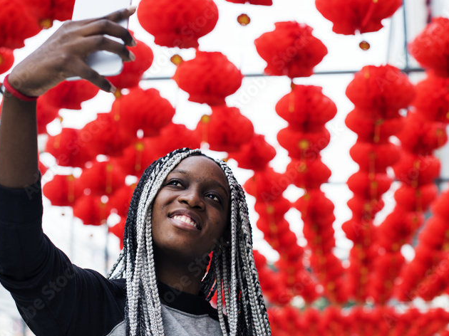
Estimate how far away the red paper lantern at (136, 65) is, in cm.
404.7
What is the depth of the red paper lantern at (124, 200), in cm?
585.9
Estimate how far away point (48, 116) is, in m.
4.70
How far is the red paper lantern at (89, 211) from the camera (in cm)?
605.9
